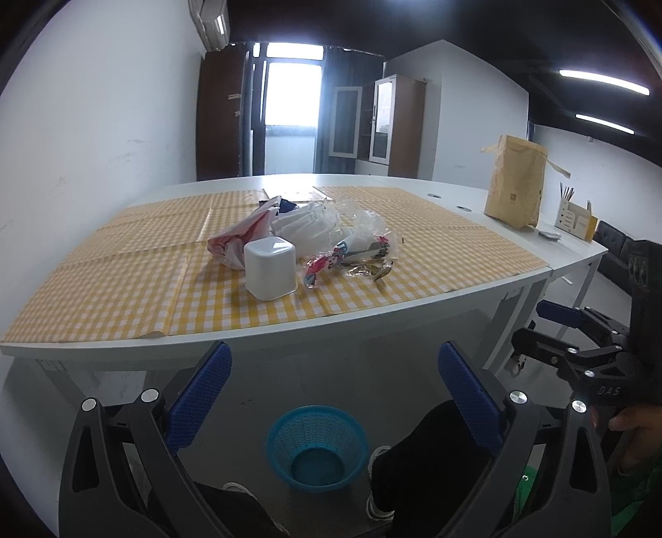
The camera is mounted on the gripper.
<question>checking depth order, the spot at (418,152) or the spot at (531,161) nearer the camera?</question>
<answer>Going with the spot at (531,161).</answer>
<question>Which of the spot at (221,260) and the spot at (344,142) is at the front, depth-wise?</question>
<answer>That would be the spot at (221,260).</answer>
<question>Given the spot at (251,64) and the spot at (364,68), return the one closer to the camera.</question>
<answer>It looks like the spot at (251,64) is nearer.</answer>
